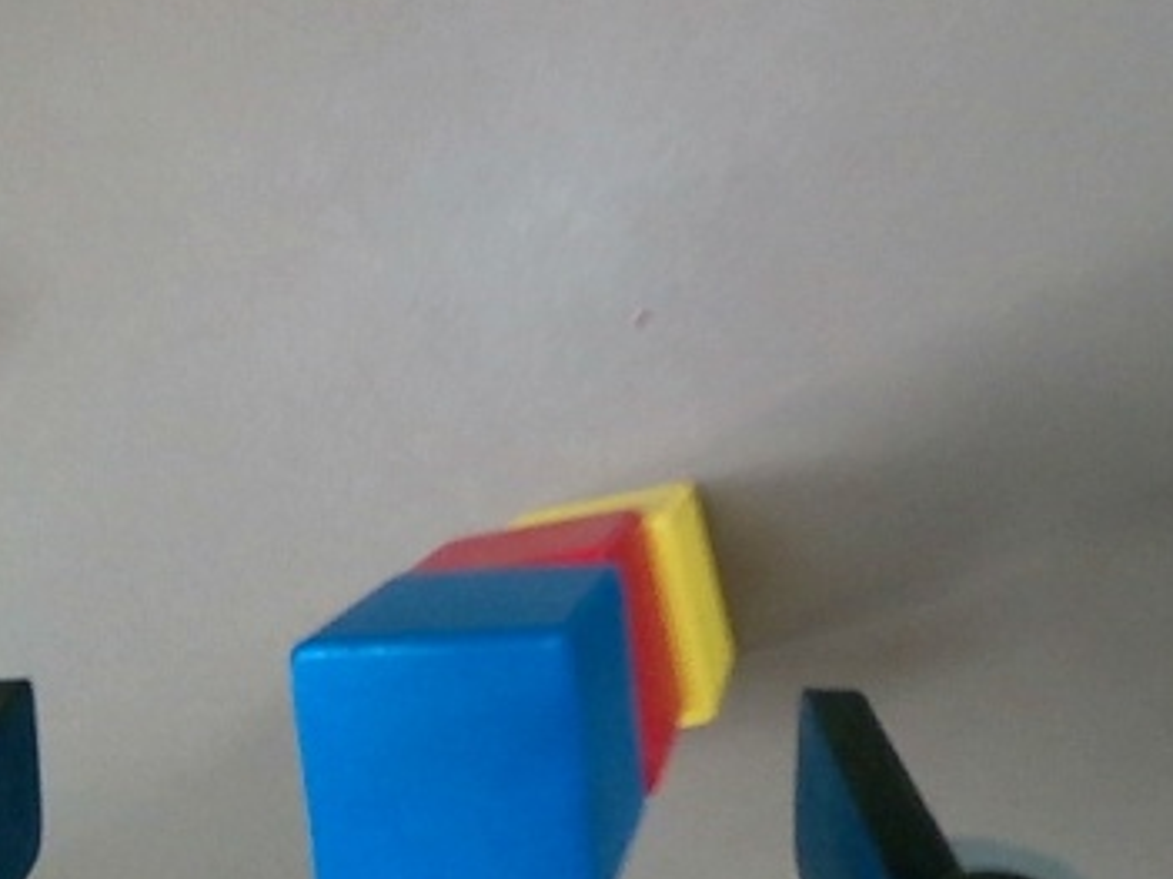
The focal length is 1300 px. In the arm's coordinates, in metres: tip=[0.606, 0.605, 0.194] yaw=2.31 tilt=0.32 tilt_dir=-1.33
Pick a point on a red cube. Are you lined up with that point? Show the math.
Red cube: pixel (589, 549)
Spot straight below the gripper: (516, 643)
Gap right in the picture ≈ -0.003 m
Gap up in the picture ≈ 0.003 m
Picture right, in the arm's axes = (cos(yaw), sin(yaw)) = (cos(2.31), sin(2.31)) = (-0.674, 0.739)
Picture up, in the arm's axes = (-sin(yaw), cos(yaw)) = (-0.739, -0.674)
Move = gap right × picture right + gap up × picture up = -0.003 × (-0.674, 0.739) + 0.003 × (-0.739, -0.674) = (0.000, -0.004) m
Goal = tip + move = (0.606, 0.605) + (0.000, -0.004) = (0.606, 0.601) m
Length of the move = √(0.000² + (-0.004)²) = 0.004 m
Lined up (within 0.02 m)? 0.004 < 0.02, so yes
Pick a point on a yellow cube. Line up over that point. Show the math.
Yellow cube: pixel (686, 583)
Spot straight below the gripper: (516, 643)
Gap right in the picture ≈ 0.010 m
Gap up in the picture ≈ -0.012 m, ignoring height (the point only appears above the landing spot because of the viewpoint)
Picture right, in the arm's axes = (cos(yaw), sin(yaw)) = (cos(2.31), sin(2.31)) = (-0.674, 0.739)
Picture up, in the arm's axes = (-sin(yaw), cos(yaw)) = (-0.739, -0.674)
Move = gap right × picture right + gap up × picture up = 0.010 × (-0.674, 0.739) + (-0.012) × (-0.739, -0.674) = (0.002, 0.015) m
Goal = tip + move = (0.606, 0.605) + (0.002, 0.015) = (0.608, 0.620) m
Length of the move = √(0.002² + 0.015²) = 0.015 m
Lined up before the move (within 0.02 m)? 0.015 < 0.02, so yes
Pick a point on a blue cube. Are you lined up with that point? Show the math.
Blue cube: pixel (459, 743)
Spot straight below the gripper: (516, 643)
Gap right in the picture ≈ -0.009 m
Gap up in the picture ≈ -0.016 m
Picture right, in the arm's axes = (cos(yaw), sin(yaw)) = (cos(2.31), sin(2.31)) = (-0.674, 0.739)
Picture up, in the arm's axes = (-sin(yaw), cos(yaw)) = (-0.739, -0.674)
Move = gap right × picture right + gap up × picture up = -0.009 × (-0.674, 0.739) + (-0.016) × (-0.739, -0.674) = (0.018, 0.004) m
Goal = tip + move = (0.606, 0.605) + (0.018, 0.004) = (0.624, 0.609) m
Length of the move = √(0.018² + 0.004²) = 0.018 m
Lined up (within 0.02 m)? 0.018 < 0.02, so yes
